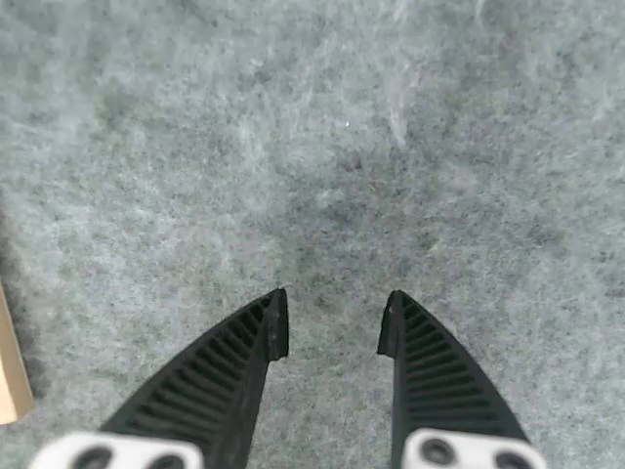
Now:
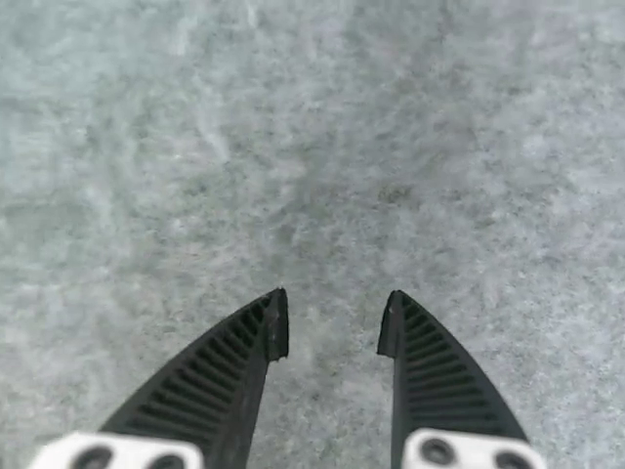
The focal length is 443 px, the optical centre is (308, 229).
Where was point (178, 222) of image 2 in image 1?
[321, 193]
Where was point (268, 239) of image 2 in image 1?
[404, 241]
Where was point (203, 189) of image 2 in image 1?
[359, 167]
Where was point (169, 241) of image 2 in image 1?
[305, 210]
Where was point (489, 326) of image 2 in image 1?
[582, 395]
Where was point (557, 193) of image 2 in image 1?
out of view
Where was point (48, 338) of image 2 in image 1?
[144, 270]
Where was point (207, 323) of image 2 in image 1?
[313, 307]
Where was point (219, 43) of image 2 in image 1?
[431, 19]
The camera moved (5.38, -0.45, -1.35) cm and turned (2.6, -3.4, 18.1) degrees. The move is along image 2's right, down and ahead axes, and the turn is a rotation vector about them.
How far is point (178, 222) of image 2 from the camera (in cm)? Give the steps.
Match in image 1: (321, 193)
Lens distortion: small
With the camera's turn undone = (321, 193) rotated by (-2.6, 3.4, -18.1) degrees = (338, 206)
Shift in x = 338 - 178 = 160 px
Pixels from centre = 338 - 308 = 30 px
Depth = (focal length · move right - pixels from centre · move ahead) / shift = (443 · 5.38 - 30 · (-1.35)) / 160 = (2383.34 - (-40.5)) / 160 = 2423.84 / 160 = 15.1 cm
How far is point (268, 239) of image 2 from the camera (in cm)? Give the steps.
Match in image 1: (404, 241)
Lens distortion: small
With the camera's turn undone = (404, 241) rotated by (-2.6, 3.4, -18.1) degrees = (434, 226)
Shift in x = 434 - 268 = 166 px
Pixels from centre = 434 - 308 = 126 px
Depth = (focal length · move right - pixels from centre · move ahead) / shift = (443 · 5.38 - 126 · (-1.35)) / 166 = (2383.34 - (-170.1)) / 166 = 2553.44 / 166 = 15.4 cm
